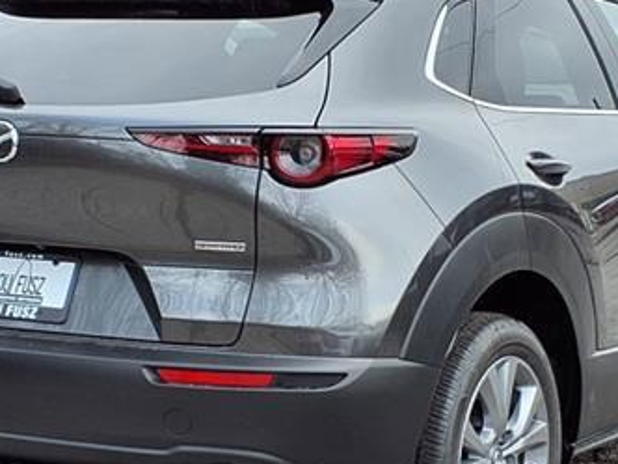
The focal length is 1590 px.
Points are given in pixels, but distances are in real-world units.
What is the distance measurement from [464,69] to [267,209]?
0.85m

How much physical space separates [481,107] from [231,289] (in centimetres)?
92

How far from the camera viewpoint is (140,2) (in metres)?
4.06

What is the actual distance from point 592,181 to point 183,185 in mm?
1339

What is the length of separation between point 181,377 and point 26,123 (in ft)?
2.40

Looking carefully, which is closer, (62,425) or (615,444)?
(62,425)

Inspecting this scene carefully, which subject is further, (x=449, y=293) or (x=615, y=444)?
(x=615, y=444)

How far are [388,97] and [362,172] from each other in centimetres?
25

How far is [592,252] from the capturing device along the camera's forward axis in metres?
4.39

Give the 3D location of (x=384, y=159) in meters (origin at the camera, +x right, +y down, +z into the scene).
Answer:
(0.17, -0.17, 3.68)

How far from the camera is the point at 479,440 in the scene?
13.0 ft

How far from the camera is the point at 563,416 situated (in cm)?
448

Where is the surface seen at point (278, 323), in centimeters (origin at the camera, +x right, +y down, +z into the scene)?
(-7, 20, 356)

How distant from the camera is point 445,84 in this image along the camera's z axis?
403 cm

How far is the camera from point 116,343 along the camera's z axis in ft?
12.0

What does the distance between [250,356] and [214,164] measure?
0.44 m

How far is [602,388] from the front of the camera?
448cm

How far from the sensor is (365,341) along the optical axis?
357 cm

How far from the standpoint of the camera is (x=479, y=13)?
4.33 meters

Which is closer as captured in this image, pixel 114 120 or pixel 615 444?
pixel 114 120

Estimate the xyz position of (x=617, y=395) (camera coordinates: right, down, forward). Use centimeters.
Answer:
(88, 47, 457)
